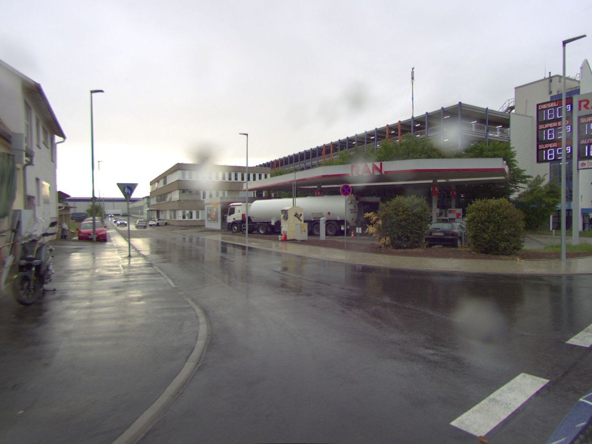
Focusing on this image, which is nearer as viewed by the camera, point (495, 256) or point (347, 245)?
point (495, 256)

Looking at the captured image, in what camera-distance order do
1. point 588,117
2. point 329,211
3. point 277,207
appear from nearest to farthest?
point 588,117
point 329,211
point 277,207

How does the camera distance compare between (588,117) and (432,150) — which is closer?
(588,117)

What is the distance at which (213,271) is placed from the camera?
11267 mm

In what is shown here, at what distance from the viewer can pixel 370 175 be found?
94.4 feet

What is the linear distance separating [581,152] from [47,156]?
2915cm

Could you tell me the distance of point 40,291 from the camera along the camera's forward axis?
21.6 ft

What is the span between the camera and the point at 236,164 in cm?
7042

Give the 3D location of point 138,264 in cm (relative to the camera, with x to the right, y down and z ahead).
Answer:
(-512, 133, 1195)

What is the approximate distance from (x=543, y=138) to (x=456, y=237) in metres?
7.30

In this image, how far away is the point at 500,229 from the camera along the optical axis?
14897 mm

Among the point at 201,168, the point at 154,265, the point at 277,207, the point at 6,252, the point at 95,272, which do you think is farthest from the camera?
the point at 201,168

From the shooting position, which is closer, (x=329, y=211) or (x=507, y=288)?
(x=507, y=288)

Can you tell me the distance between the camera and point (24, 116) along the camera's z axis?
15686 mm

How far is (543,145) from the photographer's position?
1947 centimetres

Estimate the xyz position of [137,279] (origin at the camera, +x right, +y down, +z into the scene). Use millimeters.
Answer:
(-3940, 1381, 9174)

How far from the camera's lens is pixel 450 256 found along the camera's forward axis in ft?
47.0

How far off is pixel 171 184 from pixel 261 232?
1669 inches

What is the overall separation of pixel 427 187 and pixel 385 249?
3029 centimetres

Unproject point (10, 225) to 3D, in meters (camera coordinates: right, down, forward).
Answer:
(-6.34, 0.06, 8.16)

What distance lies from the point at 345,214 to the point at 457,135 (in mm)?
26630

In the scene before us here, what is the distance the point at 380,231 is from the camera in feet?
57.5

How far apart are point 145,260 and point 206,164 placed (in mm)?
56653
